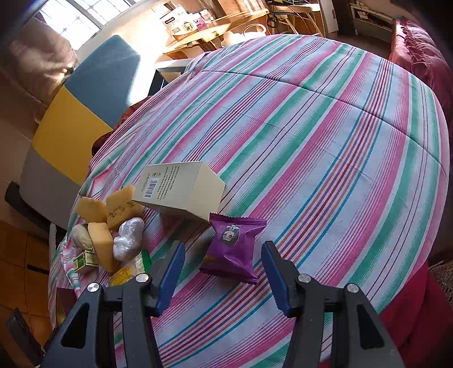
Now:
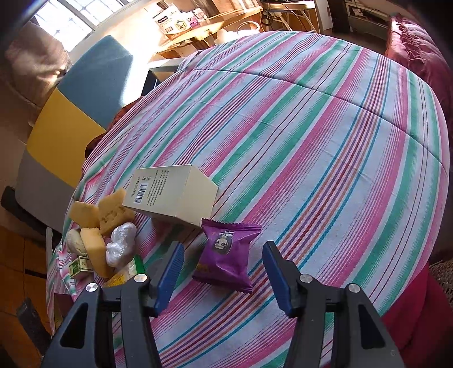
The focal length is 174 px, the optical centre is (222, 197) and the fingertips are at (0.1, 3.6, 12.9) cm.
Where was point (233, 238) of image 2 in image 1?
[240, 231]
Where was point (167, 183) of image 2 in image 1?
[177, 179]
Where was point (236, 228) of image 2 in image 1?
[243, 222]
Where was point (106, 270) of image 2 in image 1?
[112, 264]
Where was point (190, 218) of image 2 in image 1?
[199, 212]
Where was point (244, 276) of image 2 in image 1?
[249, 269]
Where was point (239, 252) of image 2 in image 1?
[245, 245]
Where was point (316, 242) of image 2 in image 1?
[318, 237]
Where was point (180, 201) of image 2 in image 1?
[190, 196]
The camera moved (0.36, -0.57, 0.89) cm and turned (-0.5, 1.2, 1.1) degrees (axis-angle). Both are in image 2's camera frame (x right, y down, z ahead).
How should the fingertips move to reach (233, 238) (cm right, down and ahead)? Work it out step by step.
Same point in image 1: (240, 231)
Lens distortion: small
Corrected for the turn = (240, 231) rotated by (0.5, -1.2, -1.1) degrees = (237, 229)
Shift in y = 229 - 238 = -9 px, too small to triangulate
Depth ~ 13.6 cm
Right of the camera = (x - centre x) * depth / focal length = (233 - 222) * 13.6 / 174 = 0.9 cm
Down from the camera = (y - centre y) * depth / focal length = (238 - 197) * 13.6 / 174 = 3.2 cm
Offset = (right, down, depth) - fingertips = (0.9, 3.2, 13.6) - (0.1, 3.6, 12.9) = (0.8, -0.4, 0.7) cm
Between the fingers? maybe
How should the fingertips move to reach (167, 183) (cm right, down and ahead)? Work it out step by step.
Same point in image 1: (177, 179)
Lens distortion: small
Corrected for the turn = (177, 179) rotated by (0.5, -1.2, -1.1) degrees = (173, 178)
Shift in x = 173 - 167 = 6 px, too small to triangulate
Depth ~ 16.0 cm
Right of the camera ~ -5.3 cm
Down from the camera ~ -1.4 cm
Offset = (right, down, depth) - fingertips = (-5.3, -1.4, 16.0) - (0.1, 3.6, 12.9) = (-5.4, -5.0, 3.1) cm
Between the fingers? no
